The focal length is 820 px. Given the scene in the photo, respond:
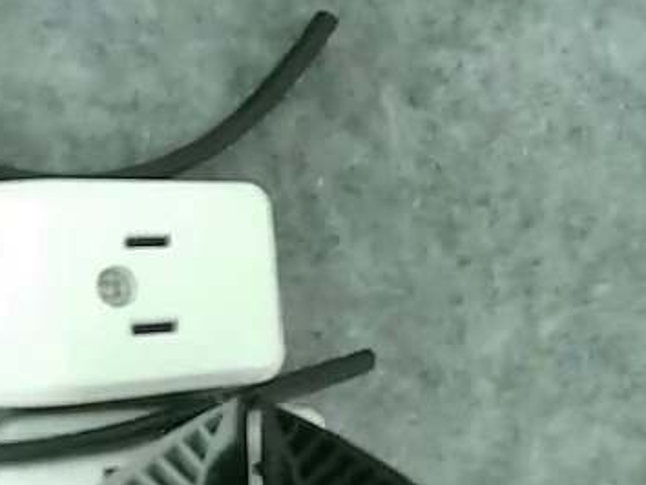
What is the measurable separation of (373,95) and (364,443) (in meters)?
0.066

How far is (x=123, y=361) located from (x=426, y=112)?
0.253 feet

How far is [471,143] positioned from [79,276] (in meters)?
0.084

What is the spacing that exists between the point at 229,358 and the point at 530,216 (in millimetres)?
79

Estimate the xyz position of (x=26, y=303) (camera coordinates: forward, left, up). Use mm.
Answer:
(110, 39, -8)

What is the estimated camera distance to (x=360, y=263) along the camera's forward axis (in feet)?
0.505

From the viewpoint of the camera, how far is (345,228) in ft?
0.500

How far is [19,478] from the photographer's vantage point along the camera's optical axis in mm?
119

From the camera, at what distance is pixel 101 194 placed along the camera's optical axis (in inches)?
4.56

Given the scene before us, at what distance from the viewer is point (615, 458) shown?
0.598 feet

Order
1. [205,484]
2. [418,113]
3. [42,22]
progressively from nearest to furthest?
[205,484] → [42,22] → [418,113]

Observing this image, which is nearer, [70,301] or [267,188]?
[70,301]

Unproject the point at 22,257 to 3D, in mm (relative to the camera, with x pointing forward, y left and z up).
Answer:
(110, 40, -2)

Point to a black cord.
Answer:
(303, 380)

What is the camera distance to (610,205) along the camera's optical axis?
179mm

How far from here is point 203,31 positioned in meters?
0.140

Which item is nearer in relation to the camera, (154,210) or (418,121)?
(154,210)

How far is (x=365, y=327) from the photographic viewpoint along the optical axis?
155 millimetres
